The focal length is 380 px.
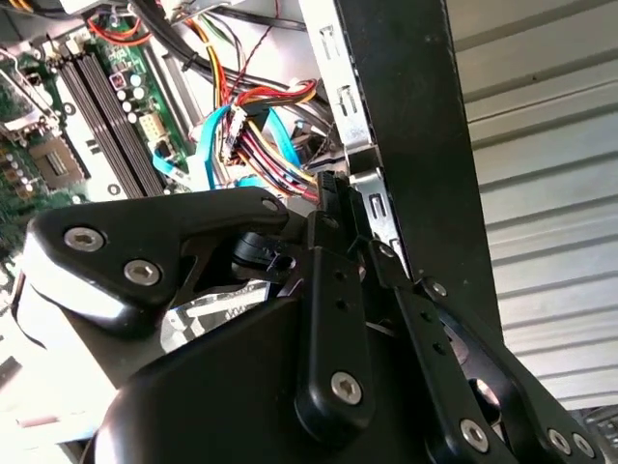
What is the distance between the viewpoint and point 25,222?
37.5 cm

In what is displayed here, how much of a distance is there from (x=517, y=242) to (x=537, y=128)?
10.6 cm

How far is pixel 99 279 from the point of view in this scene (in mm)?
66

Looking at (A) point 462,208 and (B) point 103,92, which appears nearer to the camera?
(A) point 462,208

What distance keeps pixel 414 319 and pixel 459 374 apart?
1.6cm

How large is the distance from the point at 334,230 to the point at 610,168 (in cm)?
32.4

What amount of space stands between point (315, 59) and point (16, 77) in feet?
0.78

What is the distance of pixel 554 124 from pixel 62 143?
42.0 cm

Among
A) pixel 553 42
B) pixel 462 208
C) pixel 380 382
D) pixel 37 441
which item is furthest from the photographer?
pixel 553 42

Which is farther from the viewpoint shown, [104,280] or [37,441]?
[37,441]

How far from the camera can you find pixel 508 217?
348 mm

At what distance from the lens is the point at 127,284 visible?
0.222ft

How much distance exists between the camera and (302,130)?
309 millimetres

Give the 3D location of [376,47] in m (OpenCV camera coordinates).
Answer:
(0.025, -0.066, 0.139)

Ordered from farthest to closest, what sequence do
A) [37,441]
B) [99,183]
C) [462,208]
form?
[99,183] > [37,441] > [462,208]

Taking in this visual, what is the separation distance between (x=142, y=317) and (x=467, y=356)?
86mm

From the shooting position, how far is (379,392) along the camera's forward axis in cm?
7.6

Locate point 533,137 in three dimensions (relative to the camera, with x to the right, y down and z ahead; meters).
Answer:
(0.188, -0.077, 0.315)

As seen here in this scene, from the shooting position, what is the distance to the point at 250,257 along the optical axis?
0.361 feet

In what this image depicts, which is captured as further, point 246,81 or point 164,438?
point 246,81

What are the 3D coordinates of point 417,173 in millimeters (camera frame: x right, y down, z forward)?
(45, -23, 157)

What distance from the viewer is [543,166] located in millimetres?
325

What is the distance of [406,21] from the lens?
0.440 feet
